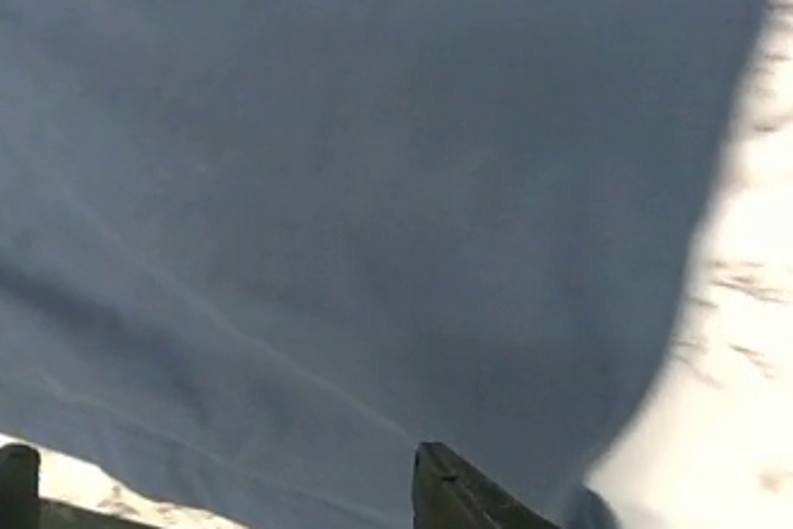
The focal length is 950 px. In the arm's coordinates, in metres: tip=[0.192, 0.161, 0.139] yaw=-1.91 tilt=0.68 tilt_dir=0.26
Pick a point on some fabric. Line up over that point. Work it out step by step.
Fabric: pixel (231, 126)
Spot straight below the gripper: (423, 281)
Gap right in the picture ≈ -0.056 m
Gap up in the picture ≈ 0.039 m
Picture right, in the arm's axes = (cos(yaw), sin(yaw)) = (cos(-1.91), sin(-1.91)) = (-0.333, -0.943)
Picture up, in the arm's axes = (-sin(yaw), cos(yaw)) = (0.943, -0.333)
Move = gap right × picture right + gap up × picture up = -0.056 × (-0.333, -0.943) + 0.039 × (0.943, -0.333) = (0.055, 0.040) m
New position = tip + move = (0.192, 0.161) + (0.055, 0.040) = (0.247, 0.201) m
Length of the move = √(0.055² + 0.040²) = 0.068 m
Already lined up (within 0.02 m)? 0.068 ≥ 0.02, so no
